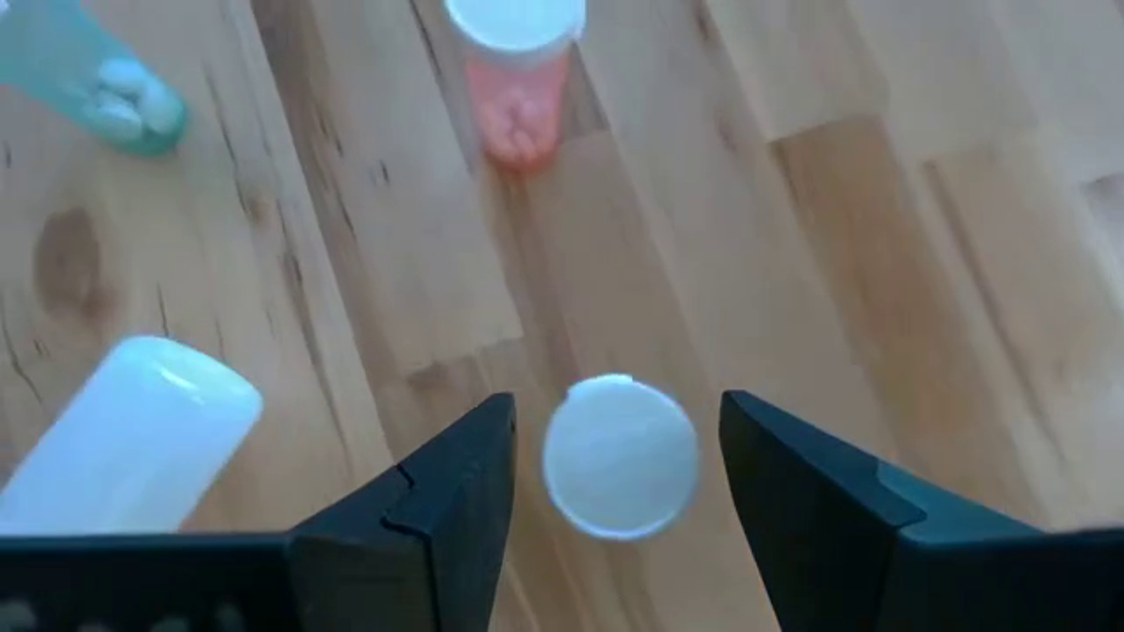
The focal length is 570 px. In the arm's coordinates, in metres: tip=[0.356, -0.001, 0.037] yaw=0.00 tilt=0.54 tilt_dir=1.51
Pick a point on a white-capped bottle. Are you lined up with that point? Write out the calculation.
White-capped bottle: at (619, 452)
Going straight down, the gripper lands at: (629, 415)
Error right in the picture ≈ -0.003 m
Error up in the picture ≈ -0.006 m
Picture right, in the arm's axes = (cos(yaw), sin(yaw)) = (cos(0.00), sin(0.00)) = (1.000, 0.000)
Picture up, in the arm's axes = (-sin(yaw), cos(yaw)) = (0.000, 1.000)
Move = error right × picture right + error up × picture up = -0.003 × (1.000, 0.000) + (-0.006) × (0.000, 1.000) = (-0.003, -0.006) m
New position = tip + move = (0.356, -0.001) + (-0.003, -0.006) = (0.353, -0.007) m
Length of the move = √((-0.003)² + (-0.006)²) = 0.007 m
Lined up (within 0.02 m)? 0.007 < 0.02, so yes
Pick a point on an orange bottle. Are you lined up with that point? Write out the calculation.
Orange bottle: at (515, 71)
Going straight down, the gripper lands at: (629, 415)
Error right in the picture ≈ -0.022 m
Error up in the picture ≈ 0.067 m
Picture right, in the arm's axes = (cos(yaw), sin(yaw)) = (cos(0.00), sin(0.00)) = (1.000, 0.000)
Picture up, in the arm's axes = (-sin(yaw), cos(yaw)) = (0.000, 1.000)
Move = error right × picture right + error up × picture up = -0.022 × (1.000, 0.000) + 0.067 × (0.000, 1.000) = (-0.022, 0.067) m
New position = tip + move = (0.356, -0.001) + (-0.022, 0.067) = (0.334, 0.066) m
Length of the move = √((-0.022)² + 0.067²) = 0.071 m
Lined up (within 0.02 m)? 0.071 ≥ 0.02, so no
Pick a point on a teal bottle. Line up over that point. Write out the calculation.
Teal bottle: at (79, 71)
Going straight down, the gripper lands at: (629, 415)
Error right in the picture ≈ -0.122 m
Error up in the picture ≈ 0.076 m
Picture right, in the arm's axes = (cos(yaw), sin(yaw)) = (cos(0.00), sin(0.00)) = (1.000, 0.000)
Picture up, in the arm's axes = (-sin(yaw), cos(yaw)) = (0.000, 1.000)
Move = error right × picture right + error up × picture up = -0.122 × (1.000, 0.000) + 0.076 × (0.000, 1.000) = (-0.122, 0.076) m
New position = tip + move = (0.356, -0.001) + (-0.122, 0.076) = (0.234, 0.075) m
Length of the move = √((-0.122)² + 0.076²) = 0.144 m
Lined up to begin with (within 0.02 m)? 0.144 ≥ 0.02, so no
